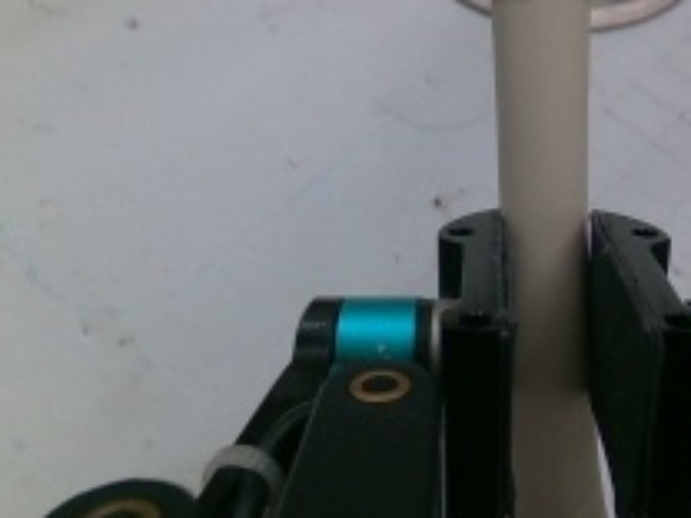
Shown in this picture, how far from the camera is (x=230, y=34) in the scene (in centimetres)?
31.2

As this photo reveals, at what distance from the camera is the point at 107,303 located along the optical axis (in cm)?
25.7

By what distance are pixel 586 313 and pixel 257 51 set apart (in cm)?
23.6

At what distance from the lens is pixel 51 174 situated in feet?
0.936

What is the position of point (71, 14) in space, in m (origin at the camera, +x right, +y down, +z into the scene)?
(-0.113, -0.103, 0.325)

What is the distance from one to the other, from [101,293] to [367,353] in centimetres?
19.6

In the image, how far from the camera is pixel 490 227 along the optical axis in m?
0.095

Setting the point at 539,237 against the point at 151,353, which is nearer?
the point at 539,237

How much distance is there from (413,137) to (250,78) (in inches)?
2.83

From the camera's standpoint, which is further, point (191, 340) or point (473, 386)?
point (191, 340)

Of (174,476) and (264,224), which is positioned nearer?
(174,476)

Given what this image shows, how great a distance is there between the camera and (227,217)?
0.269 metres

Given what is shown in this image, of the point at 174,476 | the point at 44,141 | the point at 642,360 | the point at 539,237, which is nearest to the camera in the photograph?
the point at 642,360

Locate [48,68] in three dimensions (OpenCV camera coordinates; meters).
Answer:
(-0.116, -0.077, 0.311)

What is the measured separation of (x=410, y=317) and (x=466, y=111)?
214mm

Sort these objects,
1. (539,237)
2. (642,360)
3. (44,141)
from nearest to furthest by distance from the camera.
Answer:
(642,360), (539,237), (44,141)

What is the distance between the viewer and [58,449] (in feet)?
0.771

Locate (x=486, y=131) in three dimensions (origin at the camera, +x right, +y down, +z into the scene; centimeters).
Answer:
(5.5, -5.0, 27.6)

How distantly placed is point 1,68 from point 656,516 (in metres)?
0.310

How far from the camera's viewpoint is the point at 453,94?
286 mm

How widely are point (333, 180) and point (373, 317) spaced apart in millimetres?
192

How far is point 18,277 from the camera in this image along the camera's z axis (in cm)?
26.6

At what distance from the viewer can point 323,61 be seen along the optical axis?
0.987ft
